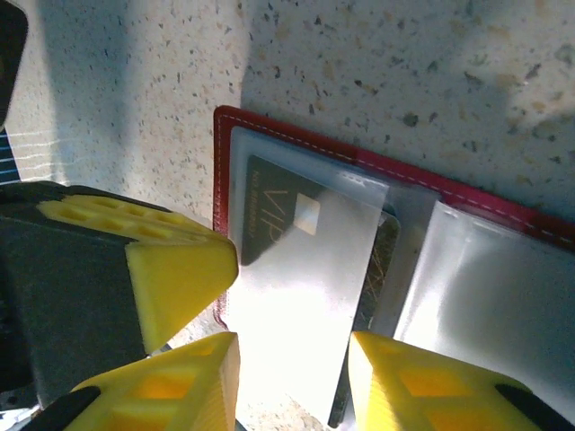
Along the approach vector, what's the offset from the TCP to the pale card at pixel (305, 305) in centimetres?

2.6cm

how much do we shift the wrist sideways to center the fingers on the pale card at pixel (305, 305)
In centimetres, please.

right by 0.4cm

